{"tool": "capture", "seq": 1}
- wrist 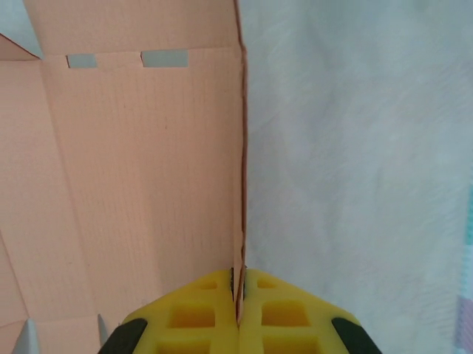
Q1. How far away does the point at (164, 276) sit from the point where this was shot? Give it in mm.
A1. 204 mm

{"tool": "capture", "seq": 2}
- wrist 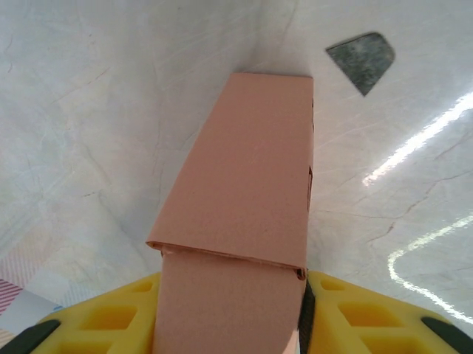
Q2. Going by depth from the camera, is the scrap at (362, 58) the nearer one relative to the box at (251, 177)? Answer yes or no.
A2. No

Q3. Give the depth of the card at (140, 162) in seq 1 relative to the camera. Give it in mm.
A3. 185 mm

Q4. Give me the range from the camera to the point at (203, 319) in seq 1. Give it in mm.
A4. 71 mm

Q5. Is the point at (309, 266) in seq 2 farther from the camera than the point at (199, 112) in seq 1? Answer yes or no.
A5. Yes

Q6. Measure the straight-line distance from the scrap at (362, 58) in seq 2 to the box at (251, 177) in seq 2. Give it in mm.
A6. 81 mm

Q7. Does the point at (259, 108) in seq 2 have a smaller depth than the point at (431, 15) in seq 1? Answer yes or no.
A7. Yes

